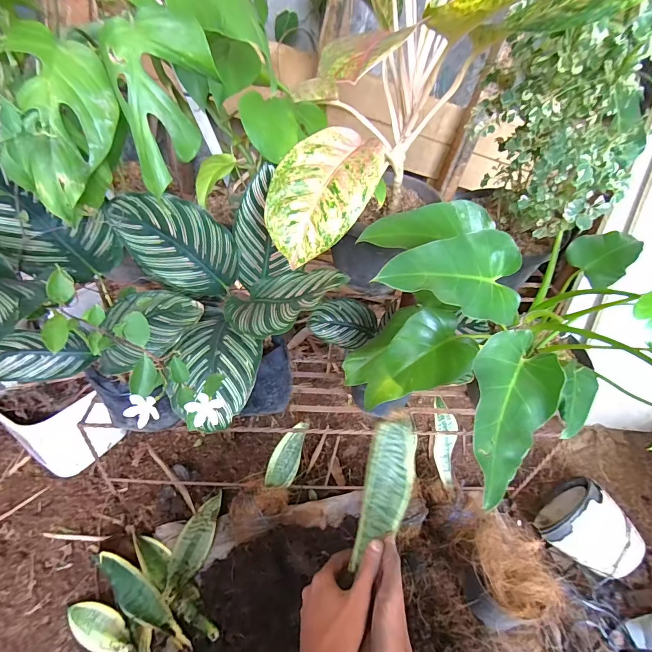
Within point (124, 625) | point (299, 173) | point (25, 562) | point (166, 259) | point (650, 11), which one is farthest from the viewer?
point (25, 562)

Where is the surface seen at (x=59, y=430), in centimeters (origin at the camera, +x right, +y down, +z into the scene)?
(-63.2, 24.9, 86.6)

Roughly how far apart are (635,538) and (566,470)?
0.876 ft

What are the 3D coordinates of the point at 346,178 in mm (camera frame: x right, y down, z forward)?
(27, -193, 476)

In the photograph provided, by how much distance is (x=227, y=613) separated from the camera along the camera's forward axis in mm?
693

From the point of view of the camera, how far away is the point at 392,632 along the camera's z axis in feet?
1.165

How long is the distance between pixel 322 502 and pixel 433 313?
58.1 centimetres

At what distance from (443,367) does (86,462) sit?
3.017ft

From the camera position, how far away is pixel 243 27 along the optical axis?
40.7 cm

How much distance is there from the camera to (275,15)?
3.499 feet

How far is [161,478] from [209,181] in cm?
74.8

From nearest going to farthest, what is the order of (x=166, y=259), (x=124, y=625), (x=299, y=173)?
(x=299, y=173), (x=166, y=259), (x=124, y=625)

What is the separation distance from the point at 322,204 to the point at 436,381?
0.938 ft

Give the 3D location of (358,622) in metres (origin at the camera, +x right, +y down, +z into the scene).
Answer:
(0.032, 0.295, 0.363)

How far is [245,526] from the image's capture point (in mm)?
780

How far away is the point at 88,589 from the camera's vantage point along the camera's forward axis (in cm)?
73.0

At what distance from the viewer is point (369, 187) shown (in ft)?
1.526

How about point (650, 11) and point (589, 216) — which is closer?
point (650, 11)

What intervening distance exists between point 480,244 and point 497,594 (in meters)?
0.648

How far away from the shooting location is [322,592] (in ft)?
1.296

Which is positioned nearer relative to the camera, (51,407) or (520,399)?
(520,399)

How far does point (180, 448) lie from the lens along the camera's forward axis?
1.008 m
